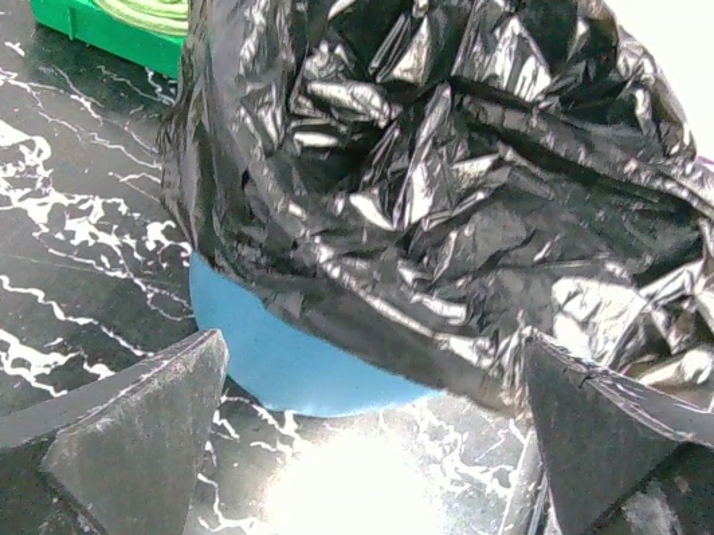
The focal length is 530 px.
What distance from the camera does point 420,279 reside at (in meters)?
0.192

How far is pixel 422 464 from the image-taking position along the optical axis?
44.5 cm

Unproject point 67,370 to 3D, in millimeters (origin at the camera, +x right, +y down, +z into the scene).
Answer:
(-202, 72, 370)

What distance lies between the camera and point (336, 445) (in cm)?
42.2

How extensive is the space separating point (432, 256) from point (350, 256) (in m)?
0.054

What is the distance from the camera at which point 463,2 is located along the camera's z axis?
0.943ft

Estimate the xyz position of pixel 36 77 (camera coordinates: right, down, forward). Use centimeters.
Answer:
(-26.6, -15.9, 44.5)

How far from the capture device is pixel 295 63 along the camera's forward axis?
0.212 meters

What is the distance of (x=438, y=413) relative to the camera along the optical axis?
470 mm

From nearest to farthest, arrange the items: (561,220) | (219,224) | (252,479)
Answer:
(219,224) < (561,220) < (252,479)

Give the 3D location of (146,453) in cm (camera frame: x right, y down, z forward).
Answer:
(-4.0, 3.6, 10.0)

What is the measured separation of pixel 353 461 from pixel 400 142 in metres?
0.282

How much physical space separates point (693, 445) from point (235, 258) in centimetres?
16.4

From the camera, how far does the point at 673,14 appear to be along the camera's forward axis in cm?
67.5

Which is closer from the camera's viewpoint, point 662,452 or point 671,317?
point 662,452

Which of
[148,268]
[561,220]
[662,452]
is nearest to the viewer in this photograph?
[662,452]

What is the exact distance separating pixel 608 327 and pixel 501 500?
0.333 metres

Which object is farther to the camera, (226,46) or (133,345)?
(133,345)

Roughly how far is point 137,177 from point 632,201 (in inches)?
14.78

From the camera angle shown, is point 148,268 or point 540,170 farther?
point 148,268

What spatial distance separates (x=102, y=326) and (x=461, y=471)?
0.318 metres

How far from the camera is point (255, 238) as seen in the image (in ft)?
0.617

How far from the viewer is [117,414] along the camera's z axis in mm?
90
